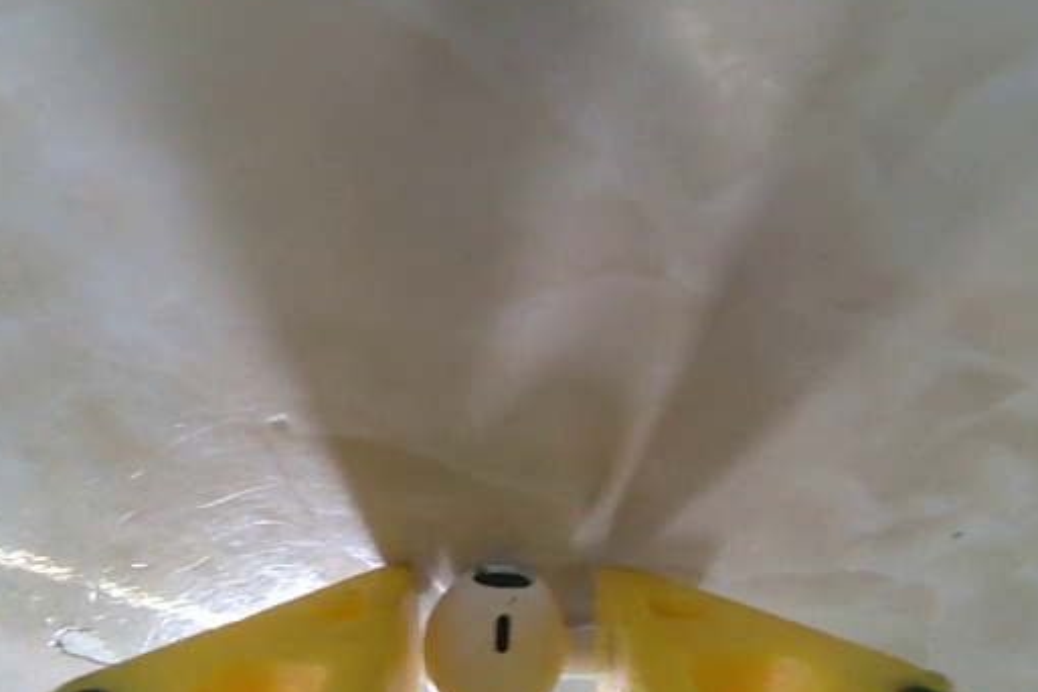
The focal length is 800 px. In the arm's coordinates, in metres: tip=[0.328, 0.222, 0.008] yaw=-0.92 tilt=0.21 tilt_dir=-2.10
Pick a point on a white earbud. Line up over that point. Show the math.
White earbud: pixel (494, 642)
Going straight down, the gripper lands at: (509, 606)
Offset right in the picture ≈ -0.002 m
Offset up in the picture ≈ 0.005 m, after correcting for the viewing angle (in raw pixels, the point is below the landing spot)
Picture right, in the arm's axes = (cos(yaw), sin(yaw)) = (cos(-0.92), sin(-0.92)) = (0.606, -0.796)
Picture up, in the arm's axes = (-sin(yaw), cos(yaw)) = (0.796, 0.606)
Move = offset right × picture right + offset up × picture up = -0.002 × (0.606, -0.796) + 0.005 × (0.796, 0.606) = (0.003, 0.005) m
Goal = tip + move = (0.328, 0.222) + (0.003, 0.005) = (0.331, 0.227) m
Length of the move = √(0.003² + 0.005²) = 0.006 m
Lined up before the move (within 0.02 m)? 0.006 < 0.02, so yes
